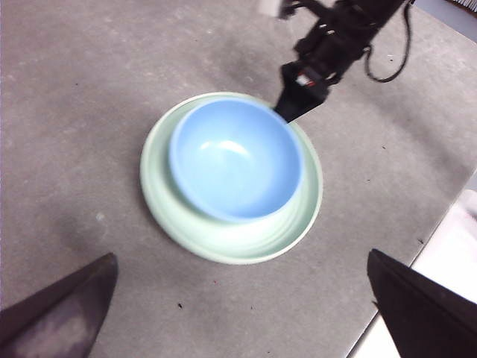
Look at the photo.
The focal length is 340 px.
If the goal is alignment with the plate located at (256, 242), is the correct sideways move for the gripper right or left?
A. left
B. right
B.
To reach the plate located at (256, 242), which vertical direction in the picture must the bowl located at (235, 156) travel?
A. up
B. down
B.
Tell me: right or left, which direction moves the gripper toward the bowl located at (235, 156)?
A. left
B. right
A.
